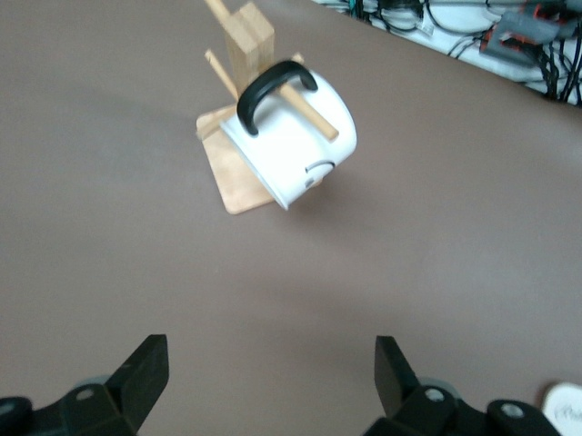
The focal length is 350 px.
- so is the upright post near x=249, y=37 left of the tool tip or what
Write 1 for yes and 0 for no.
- 1
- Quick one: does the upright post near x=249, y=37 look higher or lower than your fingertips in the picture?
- higher
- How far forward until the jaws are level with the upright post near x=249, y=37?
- 0.078 m
